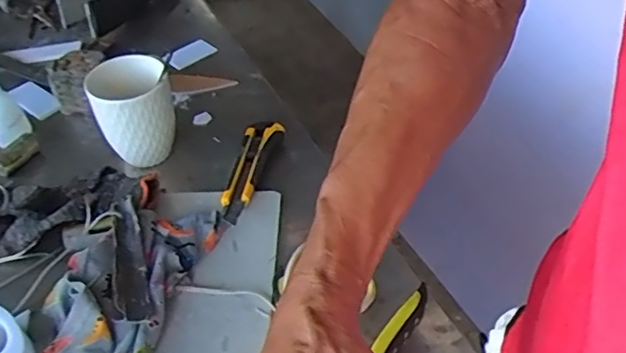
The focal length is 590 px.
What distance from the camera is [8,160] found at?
0.64m

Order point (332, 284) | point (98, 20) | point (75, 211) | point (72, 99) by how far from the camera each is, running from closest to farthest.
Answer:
1. point (332, 284)
2. point (75, 211)
3. point (72, 99)
4. point (98, 20)

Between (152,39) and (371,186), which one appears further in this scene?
(152,39)

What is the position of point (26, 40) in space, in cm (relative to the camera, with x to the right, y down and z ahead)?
(-41.1, -19.5, 84.6)

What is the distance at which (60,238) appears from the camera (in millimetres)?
567

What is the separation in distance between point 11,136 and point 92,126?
90 millimetres

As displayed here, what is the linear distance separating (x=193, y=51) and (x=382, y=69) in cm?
51.7

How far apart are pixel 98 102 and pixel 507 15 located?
15.50 inches

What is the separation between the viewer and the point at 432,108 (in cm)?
35.1

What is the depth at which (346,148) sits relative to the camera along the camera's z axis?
0.34 m

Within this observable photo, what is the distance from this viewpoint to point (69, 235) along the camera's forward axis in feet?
1.83

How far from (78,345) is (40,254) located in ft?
0.47

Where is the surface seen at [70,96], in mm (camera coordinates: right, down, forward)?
(-288, -95, 705)

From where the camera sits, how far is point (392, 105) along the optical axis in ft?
1.13

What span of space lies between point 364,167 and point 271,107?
39.1 cm

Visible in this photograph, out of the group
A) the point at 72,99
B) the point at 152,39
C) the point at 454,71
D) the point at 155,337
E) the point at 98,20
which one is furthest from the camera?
the point at 152,39

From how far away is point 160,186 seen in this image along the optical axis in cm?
63.9

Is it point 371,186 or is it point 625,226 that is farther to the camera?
point 371,186

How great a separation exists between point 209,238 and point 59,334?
15.3 cm

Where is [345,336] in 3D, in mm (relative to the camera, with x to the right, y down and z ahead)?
(15, 76, 282)

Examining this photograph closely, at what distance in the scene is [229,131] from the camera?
68.9 centimetres

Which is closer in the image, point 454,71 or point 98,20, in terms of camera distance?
point 454,71

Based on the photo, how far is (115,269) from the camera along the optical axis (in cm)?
49.8
